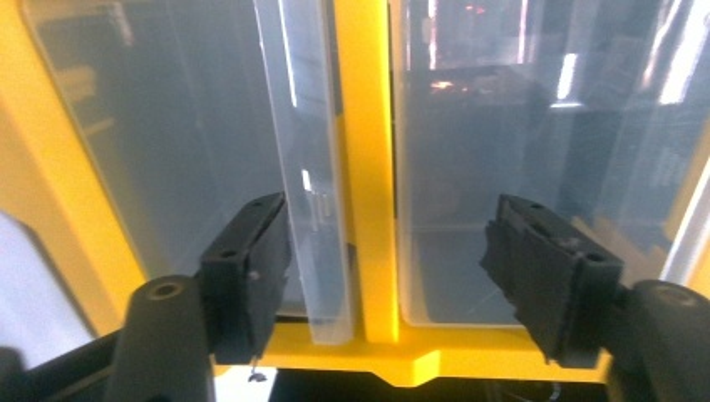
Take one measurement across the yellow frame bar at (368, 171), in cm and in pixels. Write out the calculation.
True size ≈ 1.2 cm
Opposite edges: (347, 173), (393, 170)
Apparent size = sqrt((393 - 347)^2 + (173 - 170)^2) = 46 px
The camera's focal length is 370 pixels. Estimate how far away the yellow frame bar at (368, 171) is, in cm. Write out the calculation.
Distance from the camera = focal length * true size / apparent size = 370 * 1.2 / 46 = 9.7 cm
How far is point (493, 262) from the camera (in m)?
0.096
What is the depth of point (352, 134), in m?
0.094
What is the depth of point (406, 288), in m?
0.124
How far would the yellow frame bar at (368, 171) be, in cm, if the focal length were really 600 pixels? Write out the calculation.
Distance from the camera = focal length * true size / apparent size = 600 * 1.2 / 46 = 15.7 cm
